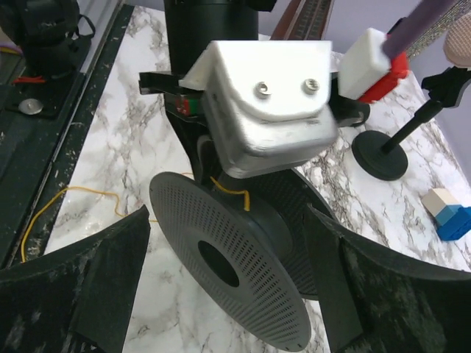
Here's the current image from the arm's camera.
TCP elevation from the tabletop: 23cm
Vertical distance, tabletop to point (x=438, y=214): 2cm
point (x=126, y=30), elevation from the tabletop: 0cm
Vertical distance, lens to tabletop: 37cm
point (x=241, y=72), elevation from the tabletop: 31cm
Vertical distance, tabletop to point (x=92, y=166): 0cm
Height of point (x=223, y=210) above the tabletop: 19cm
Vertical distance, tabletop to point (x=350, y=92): 31cm
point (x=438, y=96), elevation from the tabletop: 18cm
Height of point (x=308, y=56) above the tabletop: 31cm
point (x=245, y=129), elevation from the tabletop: 30cm
